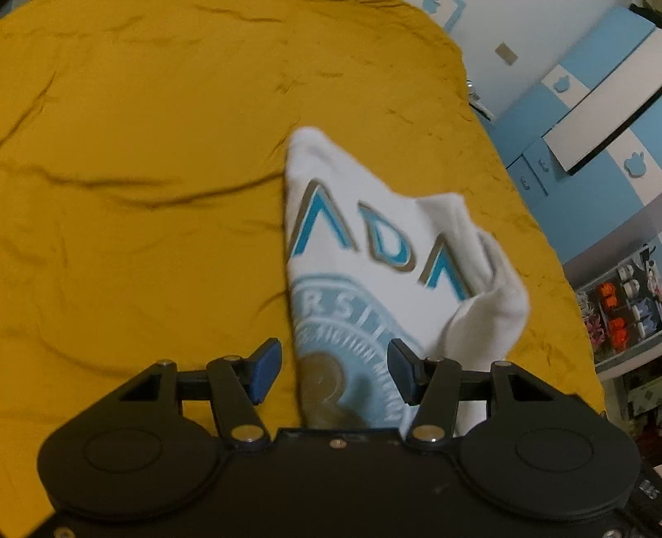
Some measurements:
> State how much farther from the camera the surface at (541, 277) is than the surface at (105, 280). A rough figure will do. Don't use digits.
Thirty-three centimetres
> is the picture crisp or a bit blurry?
a bit soft and blurry
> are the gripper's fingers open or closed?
open
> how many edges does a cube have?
12
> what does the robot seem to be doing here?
handling or folding a garment
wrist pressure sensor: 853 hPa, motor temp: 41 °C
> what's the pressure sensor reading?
853 hPa
